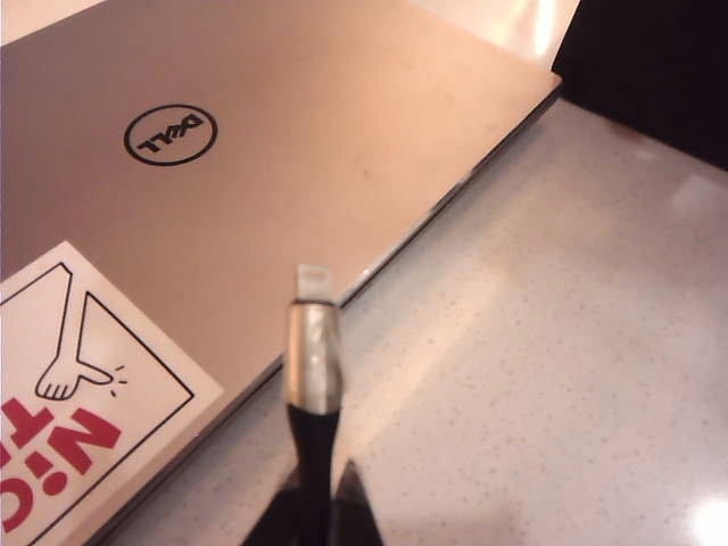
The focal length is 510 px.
Estimate the true distance between the spot at (x=229, y=142) and the spot at (x=393, y=361). I need it in centimetres. No need to be exact. Answer in JSON.

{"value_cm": 12}

How much farther than the spot at (x=200, y=205) is the spot at (x=636, y=217) from the camera in centimetres? No need to be exact. Answer in JSON.

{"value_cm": 4}

Find the distance between the spot at (x=229, y=142) and the camera. I need it in centimetres. No need to be exact. Answer in JSON.

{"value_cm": 23}

